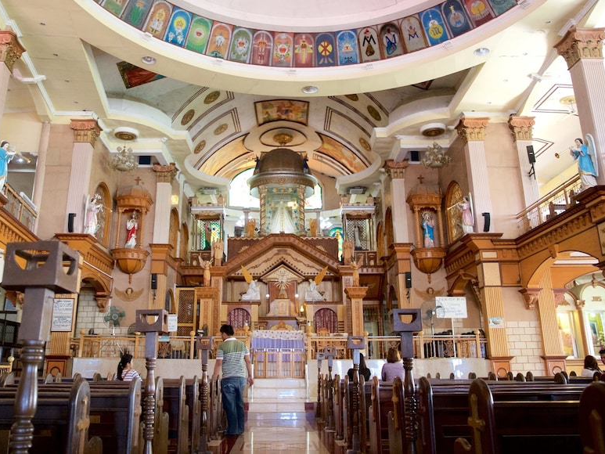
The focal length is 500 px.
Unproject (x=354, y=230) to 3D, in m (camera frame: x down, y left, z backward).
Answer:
(0.16, -2.37, -23.11)

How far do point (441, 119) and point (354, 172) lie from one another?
9055 millimetres

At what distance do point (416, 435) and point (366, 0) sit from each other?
43.9 ft

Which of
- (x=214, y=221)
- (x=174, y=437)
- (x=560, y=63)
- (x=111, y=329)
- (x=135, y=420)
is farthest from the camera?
(x=214, y=221)

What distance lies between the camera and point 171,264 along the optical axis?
18.5 metres

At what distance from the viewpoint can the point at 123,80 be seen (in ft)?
50.4

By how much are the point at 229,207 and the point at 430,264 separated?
14443 mm

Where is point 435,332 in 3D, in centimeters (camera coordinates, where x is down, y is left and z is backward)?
(327, -412, -1590)

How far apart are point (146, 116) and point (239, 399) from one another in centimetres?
1154

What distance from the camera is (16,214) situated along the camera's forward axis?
1268 centimetres

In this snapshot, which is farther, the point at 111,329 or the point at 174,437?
the point at 111,329

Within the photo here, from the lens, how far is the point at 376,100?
17848 millimetres

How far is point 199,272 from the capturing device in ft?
67.9

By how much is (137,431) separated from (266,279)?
1554cm

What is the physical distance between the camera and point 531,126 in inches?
603

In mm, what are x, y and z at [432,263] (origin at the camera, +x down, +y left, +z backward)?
(1197, -4254, -16817)

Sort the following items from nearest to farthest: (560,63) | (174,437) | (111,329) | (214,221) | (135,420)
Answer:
1. (135,420)
2. (174,437)
3. (560,63)
4. (111,329)
5. (214,221)

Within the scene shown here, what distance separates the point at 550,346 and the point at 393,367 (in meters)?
8.05

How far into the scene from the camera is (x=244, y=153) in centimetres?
2613

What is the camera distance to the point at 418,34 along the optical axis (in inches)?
550

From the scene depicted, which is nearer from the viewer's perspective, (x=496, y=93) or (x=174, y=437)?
(x=174, y=437)

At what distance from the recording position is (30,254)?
8.46 ft

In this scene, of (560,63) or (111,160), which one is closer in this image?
(560,63)
